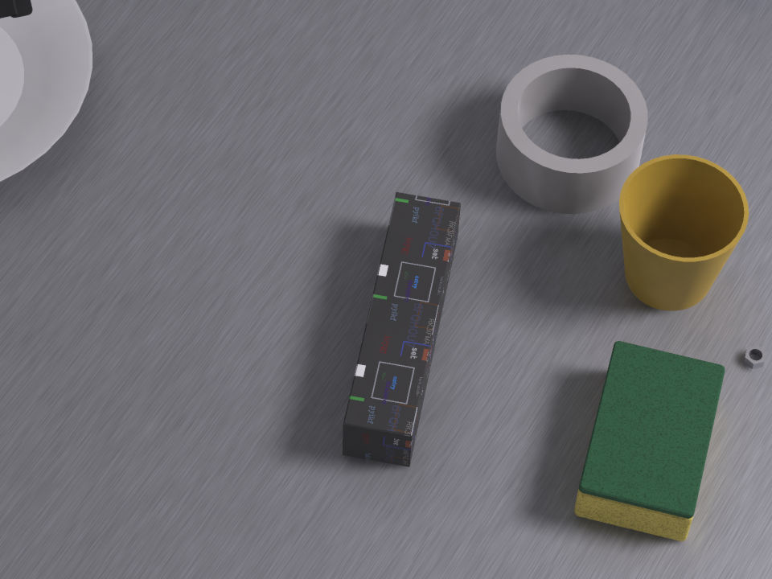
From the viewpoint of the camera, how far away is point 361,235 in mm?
1591

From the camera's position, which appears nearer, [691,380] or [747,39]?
[691,380]

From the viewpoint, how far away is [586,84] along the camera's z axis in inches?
63.93

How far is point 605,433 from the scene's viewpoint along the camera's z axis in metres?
1.471

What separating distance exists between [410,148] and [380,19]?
0.375ft

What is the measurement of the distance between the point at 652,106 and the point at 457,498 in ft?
1.113

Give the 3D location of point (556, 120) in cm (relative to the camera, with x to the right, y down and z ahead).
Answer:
(11.8, -11.7, 164.6)

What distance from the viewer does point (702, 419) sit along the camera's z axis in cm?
147.8

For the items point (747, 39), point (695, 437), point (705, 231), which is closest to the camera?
point (695, 437)

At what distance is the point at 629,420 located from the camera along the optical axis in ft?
4.844

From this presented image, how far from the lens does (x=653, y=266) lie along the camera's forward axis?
151.2 centimetres

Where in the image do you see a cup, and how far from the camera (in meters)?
(680,226), 1.581 meters

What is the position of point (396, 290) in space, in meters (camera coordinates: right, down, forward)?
(0.006, 0.001, 1.519)

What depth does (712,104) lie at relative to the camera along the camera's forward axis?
1.657m

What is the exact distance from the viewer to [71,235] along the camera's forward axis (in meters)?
1.585

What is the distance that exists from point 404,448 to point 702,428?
0.186m

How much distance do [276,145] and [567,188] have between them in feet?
0.672
